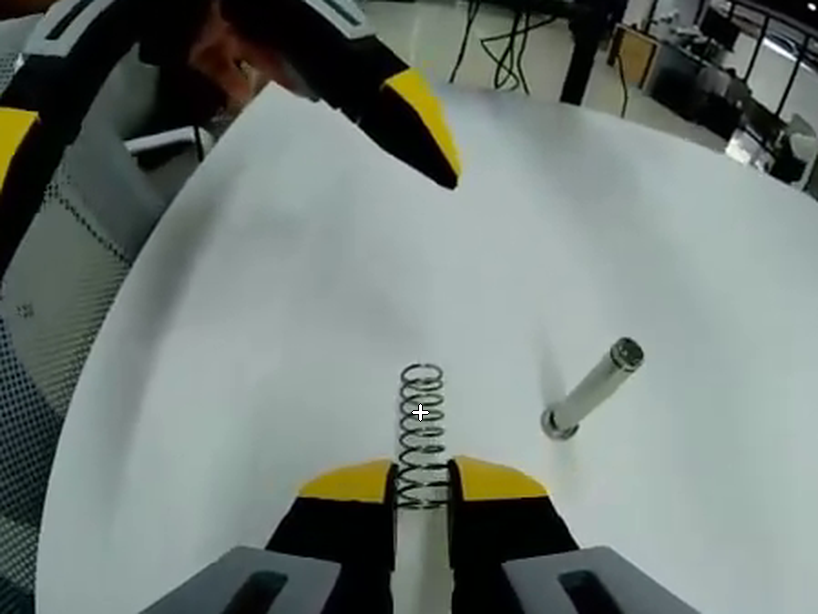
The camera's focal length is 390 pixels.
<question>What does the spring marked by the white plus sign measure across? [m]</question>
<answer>approx. 0.018 m</answer>
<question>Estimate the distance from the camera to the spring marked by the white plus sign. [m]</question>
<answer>approx. 0.149 m</answer>
